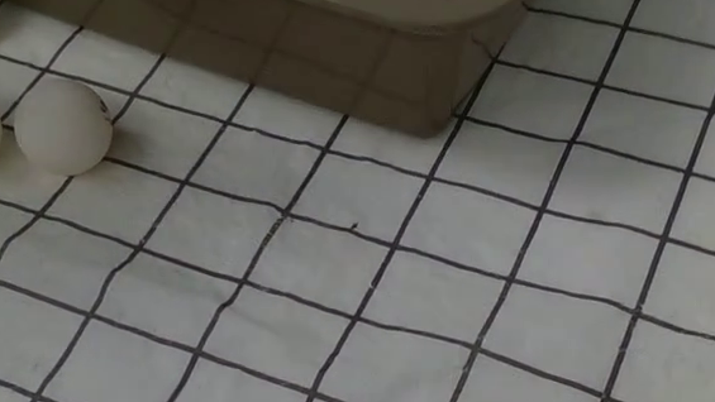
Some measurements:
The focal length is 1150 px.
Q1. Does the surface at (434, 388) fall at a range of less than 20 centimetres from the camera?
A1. No

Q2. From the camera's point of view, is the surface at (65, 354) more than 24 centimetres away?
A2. Yes

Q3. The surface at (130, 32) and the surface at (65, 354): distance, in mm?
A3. 179 millimetres

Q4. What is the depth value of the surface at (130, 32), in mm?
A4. 550 millimetres

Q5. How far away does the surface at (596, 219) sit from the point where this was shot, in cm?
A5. 47.5 centimetres

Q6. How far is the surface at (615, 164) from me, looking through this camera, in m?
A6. 0.496 metres

